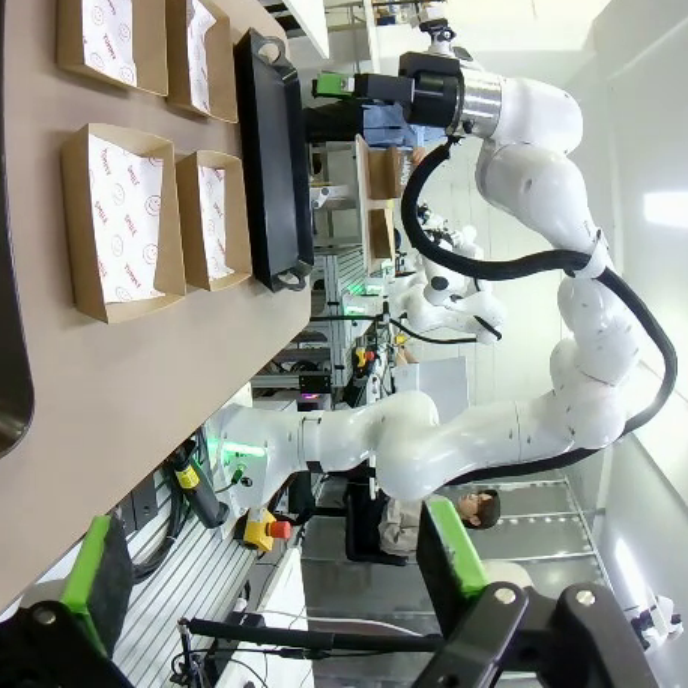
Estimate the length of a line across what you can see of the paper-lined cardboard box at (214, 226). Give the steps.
Physical size ~ 16.0 cm
Edge pixels: (207, 151), (220, 289)
Apparent size = sqrt((220 - 207)**2 + (289 - 151)**2) = 139 px
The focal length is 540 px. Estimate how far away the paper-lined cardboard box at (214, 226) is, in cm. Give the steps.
Depth = focal length * physical size / apparent size = 540 * 16.0 / 139 = 62.2 cm
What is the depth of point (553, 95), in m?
0.569
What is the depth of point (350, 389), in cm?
268.9
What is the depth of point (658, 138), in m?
2.815
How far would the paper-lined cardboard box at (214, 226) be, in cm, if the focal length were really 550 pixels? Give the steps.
Depth = focal length * physical size / apparent size = 550 * 16.0 / 139 = 63.3 cm
